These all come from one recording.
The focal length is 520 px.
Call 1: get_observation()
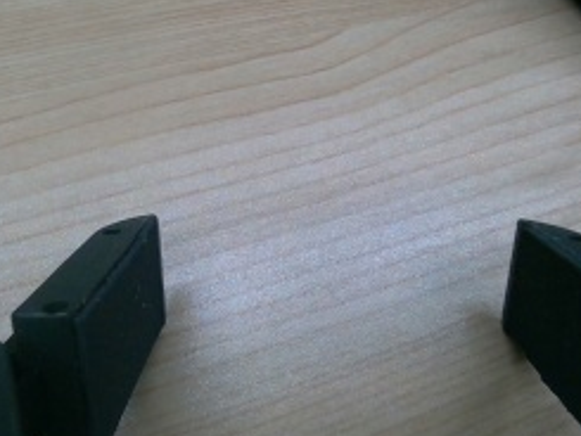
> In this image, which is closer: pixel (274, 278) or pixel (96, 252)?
pixel (96, 252)
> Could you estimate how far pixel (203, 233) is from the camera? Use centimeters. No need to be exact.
~12cm
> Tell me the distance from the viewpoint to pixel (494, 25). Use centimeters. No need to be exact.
~15cm
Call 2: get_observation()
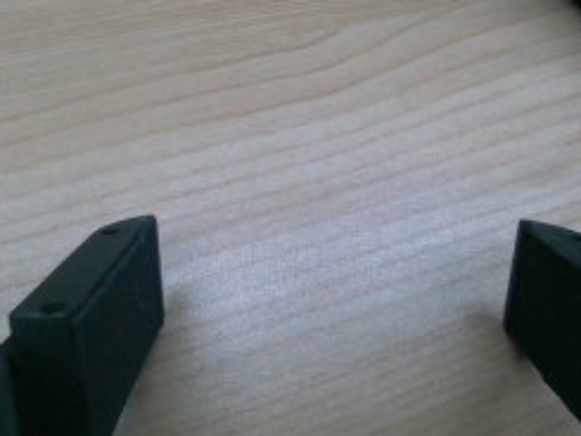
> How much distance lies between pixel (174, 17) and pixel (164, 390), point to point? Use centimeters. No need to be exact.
~11cm
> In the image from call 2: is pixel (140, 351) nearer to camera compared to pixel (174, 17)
yep
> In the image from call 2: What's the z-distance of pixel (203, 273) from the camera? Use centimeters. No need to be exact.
~11cm
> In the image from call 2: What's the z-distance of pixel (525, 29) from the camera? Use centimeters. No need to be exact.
~15cm
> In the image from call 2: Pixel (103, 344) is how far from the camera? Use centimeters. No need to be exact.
~7cm
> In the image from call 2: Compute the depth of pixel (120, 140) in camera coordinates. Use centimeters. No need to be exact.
~13cm
